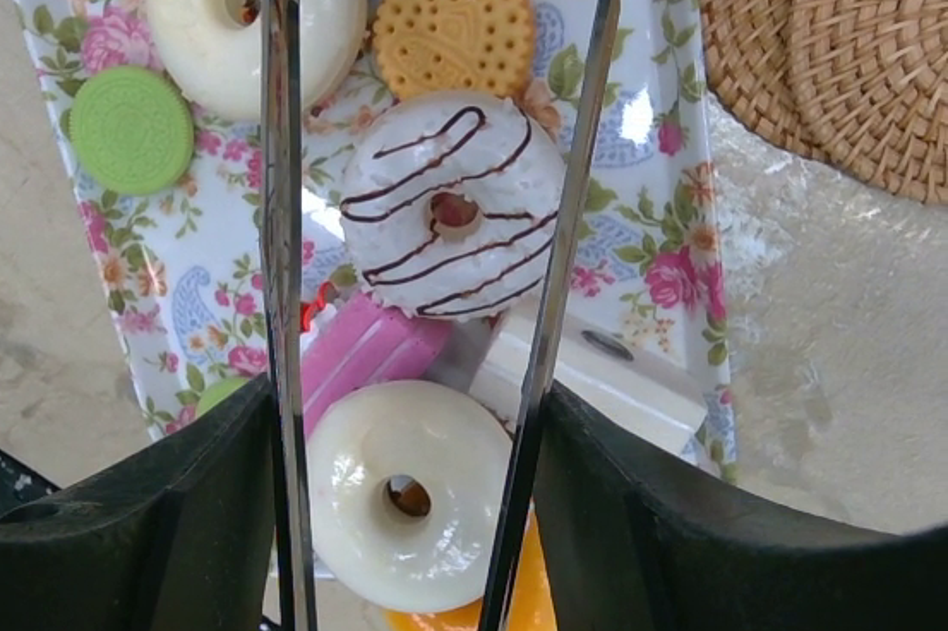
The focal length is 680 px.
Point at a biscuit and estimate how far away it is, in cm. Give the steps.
Location: (455, 30)
Edges: (374, 26), (533, 23)
Apparent size = √((533 - 374)² + (26 - 23)²) = 159 px
Physical size ≈ 4.7 cm
Depth = focal length × physical size / apparent size = 680 × 4.7 / 159 = 20.1 cm
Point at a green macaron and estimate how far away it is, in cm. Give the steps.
Location: (131, 126)
Edges: (131, 67), (131, 194)
Apparent size = 194 - 67 = 127 px
Physical size ≈ 4.3 cm
Depth = focal length × physical size / apparent size = 680 × 4.3 / 127 = 23.0 cm
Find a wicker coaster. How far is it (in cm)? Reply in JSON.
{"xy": [870, 6], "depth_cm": 17.1}
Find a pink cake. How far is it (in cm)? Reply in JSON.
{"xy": [371, 343], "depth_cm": 21.4}
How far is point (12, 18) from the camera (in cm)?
24.7
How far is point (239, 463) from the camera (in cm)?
10.5
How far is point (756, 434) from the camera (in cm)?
22.4
